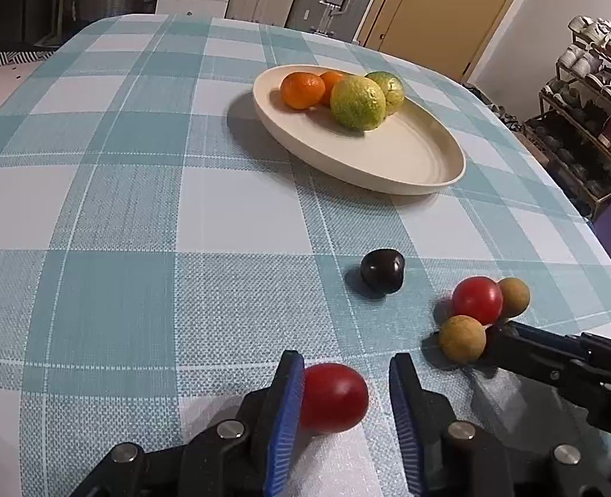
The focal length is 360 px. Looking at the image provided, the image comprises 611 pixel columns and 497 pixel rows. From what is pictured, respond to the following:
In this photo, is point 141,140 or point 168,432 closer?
point 168,432

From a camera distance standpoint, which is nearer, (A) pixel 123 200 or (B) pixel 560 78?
(A) pixel 123 200

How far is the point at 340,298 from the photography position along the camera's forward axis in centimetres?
19.2

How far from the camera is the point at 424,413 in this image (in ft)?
0.272

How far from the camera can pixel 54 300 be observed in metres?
0.142

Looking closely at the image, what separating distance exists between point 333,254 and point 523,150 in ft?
1.523

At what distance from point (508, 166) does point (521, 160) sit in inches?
2.60

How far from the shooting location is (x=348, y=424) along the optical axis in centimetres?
12.5

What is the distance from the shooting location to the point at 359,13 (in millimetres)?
1486

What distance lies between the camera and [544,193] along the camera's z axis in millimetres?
398

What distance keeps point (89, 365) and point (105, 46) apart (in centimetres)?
40.0

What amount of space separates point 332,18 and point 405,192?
5.422 ft

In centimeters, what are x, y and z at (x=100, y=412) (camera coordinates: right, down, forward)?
(-8.7, 6.5, 11.8)

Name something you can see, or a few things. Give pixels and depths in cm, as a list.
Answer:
- plate (414, 161): 31.2 cm
- red tomato (334, 399): 12.3 cm
- green citrus (357, 102): 28.1 cm

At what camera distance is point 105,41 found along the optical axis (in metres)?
0.347

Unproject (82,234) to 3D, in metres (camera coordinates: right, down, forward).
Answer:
(-0.125, -0.009, 0.171)

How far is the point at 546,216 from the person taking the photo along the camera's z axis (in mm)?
351

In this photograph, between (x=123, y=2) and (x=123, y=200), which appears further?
(x=123, y=2)
